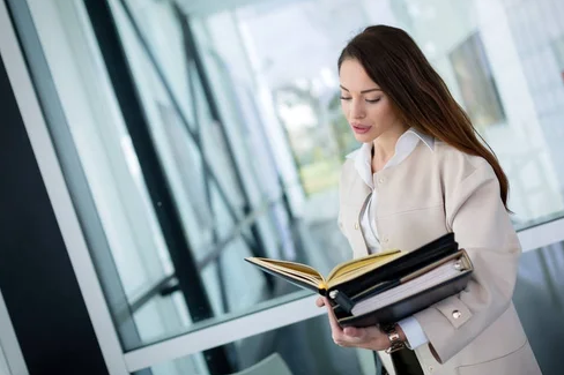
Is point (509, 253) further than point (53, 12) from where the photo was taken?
No

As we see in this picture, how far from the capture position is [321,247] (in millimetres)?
2517

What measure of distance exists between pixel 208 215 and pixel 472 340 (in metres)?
1.24

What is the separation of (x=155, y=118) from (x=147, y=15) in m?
0.38

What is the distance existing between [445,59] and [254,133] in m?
0.72

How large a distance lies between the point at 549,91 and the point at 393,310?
132cm

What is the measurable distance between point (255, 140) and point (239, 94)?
0.18 m

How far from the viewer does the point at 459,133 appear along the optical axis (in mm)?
1601

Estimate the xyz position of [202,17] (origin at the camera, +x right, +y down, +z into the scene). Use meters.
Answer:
(-0.29, -0.62, 2.44)

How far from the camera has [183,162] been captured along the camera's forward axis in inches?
97.8

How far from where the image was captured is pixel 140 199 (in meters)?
2.48

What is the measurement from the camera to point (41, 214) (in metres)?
2.35

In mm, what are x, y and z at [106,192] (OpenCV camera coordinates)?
(-644, 17, 2460)

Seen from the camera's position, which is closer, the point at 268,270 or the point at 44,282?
the point at 268,270

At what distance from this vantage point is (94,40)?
2451 millimetres

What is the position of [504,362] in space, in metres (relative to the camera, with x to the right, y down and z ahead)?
(0.53, 0.42, 1.61)

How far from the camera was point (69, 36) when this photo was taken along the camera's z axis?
245 centimetres

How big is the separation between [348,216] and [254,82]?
85 centimetres

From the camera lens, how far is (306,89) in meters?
2.46

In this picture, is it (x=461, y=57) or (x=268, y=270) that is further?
(x=461, y=57)

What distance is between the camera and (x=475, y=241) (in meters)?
1.48
